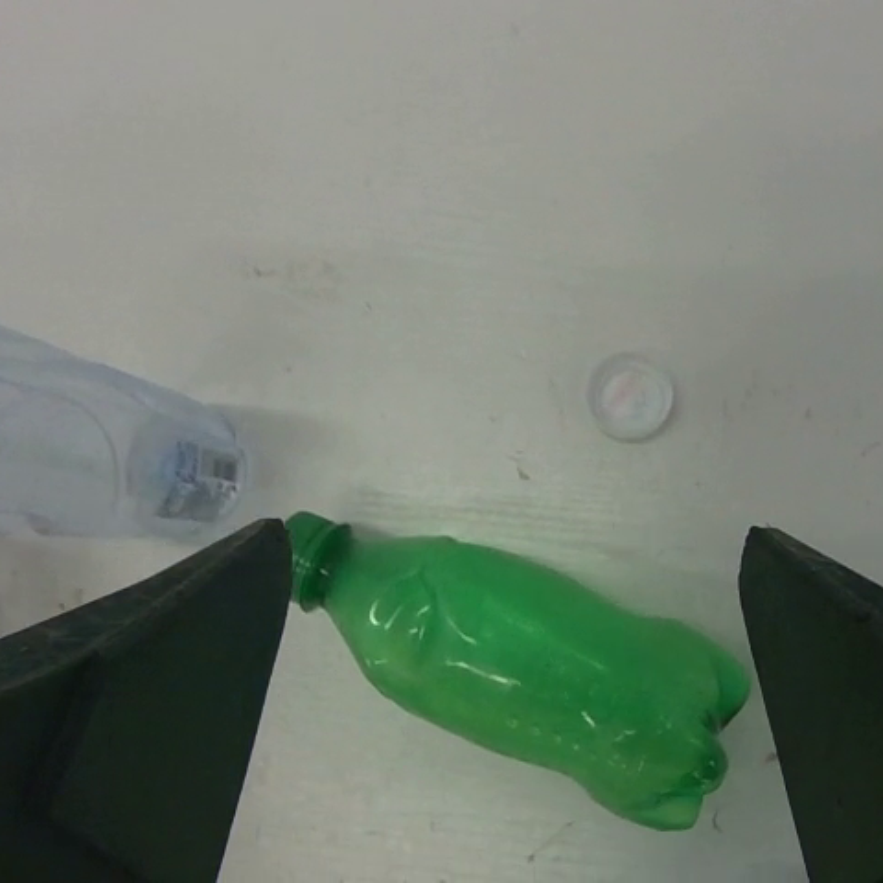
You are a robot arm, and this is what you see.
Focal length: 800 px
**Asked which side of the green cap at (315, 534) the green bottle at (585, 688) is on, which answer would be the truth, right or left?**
right

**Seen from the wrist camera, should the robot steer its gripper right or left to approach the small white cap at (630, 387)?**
right

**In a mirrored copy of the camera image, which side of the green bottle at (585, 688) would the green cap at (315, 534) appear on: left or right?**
right

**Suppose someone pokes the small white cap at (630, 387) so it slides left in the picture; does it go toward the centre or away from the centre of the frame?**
toward the centre

